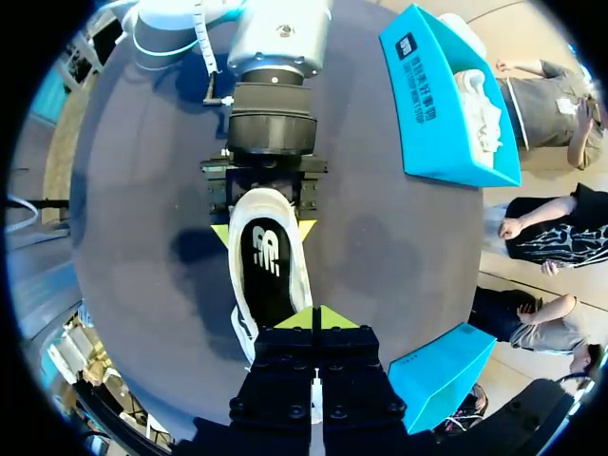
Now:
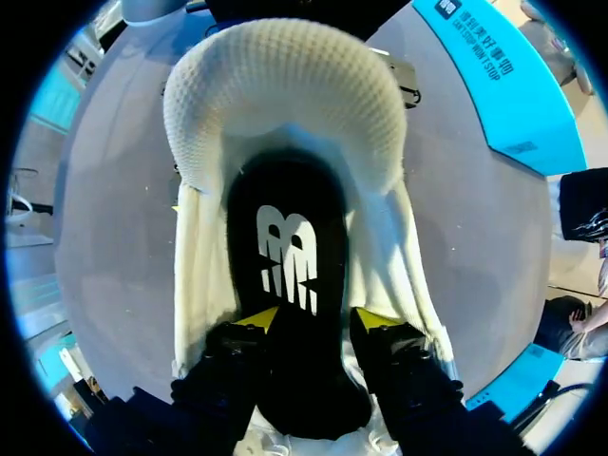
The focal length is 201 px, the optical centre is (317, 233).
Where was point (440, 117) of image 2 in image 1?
[362, 157]
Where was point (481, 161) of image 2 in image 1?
[393, 184]
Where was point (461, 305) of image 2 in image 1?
[369, 278]
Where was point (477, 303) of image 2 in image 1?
[384, 279]
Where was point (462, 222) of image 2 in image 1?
[367, 227]
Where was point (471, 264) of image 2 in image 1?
[375, 253]
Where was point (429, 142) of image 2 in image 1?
[348, 177]
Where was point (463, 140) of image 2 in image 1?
[378, 171]
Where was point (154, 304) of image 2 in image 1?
[181, 276]
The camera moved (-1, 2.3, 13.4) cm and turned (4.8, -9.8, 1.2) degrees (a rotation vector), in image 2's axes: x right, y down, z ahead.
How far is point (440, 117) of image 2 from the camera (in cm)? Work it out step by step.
Match in image 1: (362, 157)
Lens distortion: too large to triangulate
Depth ≈ 15.2 cm
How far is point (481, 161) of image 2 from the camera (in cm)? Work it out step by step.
Match in image 1: (393, 184)
Lens distortion: too large to triangulate
Depth ≈ 16.1 cm
